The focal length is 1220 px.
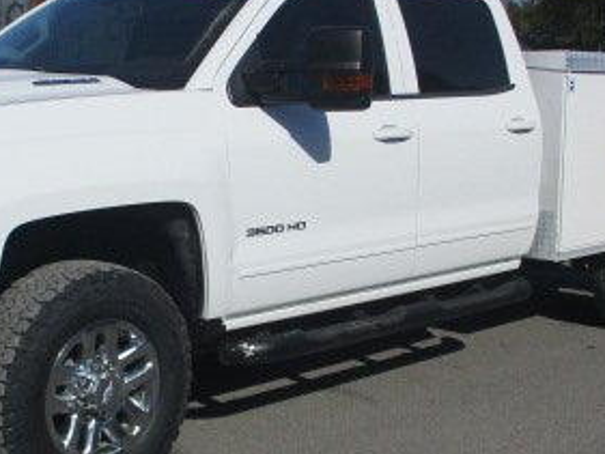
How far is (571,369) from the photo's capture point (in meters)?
7.14

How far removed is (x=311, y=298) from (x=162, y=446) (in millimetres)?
1105

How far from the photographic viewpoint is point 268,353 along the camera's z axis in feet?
17.1

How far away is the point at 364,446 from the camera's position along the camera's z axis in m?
5.49

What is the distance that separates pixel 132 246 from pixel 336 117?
1.19m

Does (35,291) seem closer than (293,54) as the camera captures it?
Yes

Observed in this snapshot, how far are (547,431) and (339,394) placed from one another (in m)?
1.08

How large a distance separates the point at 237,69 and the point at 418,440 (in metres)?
1.89

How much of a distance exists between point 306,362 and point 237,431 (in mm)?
1320

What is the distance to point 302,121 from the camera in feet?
17.4

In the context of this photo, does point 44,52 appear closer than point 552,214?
Yes

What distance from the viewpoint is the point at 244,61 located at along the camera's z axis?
5180mm

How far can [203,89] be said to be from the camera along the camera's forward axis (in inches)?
195

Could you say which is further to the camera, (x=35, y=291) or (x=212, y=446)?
(x=212, y=446)

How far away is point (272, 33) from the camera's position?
5.39 m

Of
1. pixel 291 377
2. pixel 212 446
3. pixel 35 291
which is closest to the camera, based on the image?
pixel 35 291

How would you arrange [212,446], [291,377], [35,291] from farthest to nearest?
[291,377] → [212,446] → [35,291]

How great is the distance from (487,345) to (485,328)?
0.50 m

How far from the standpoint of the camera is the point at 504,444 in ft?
18.5

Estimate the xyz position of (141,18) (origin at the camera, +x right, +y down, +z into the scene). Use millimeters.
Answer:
(-745, -963, 5604)

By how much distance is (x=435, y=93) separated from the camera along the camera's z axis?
618cm

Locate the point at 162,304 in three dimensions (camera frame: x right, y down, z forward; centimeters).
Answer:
(-54, 30, 467)

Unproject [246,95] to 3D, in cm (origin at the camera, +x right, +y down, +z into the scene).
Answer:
(-24, -55, 510)
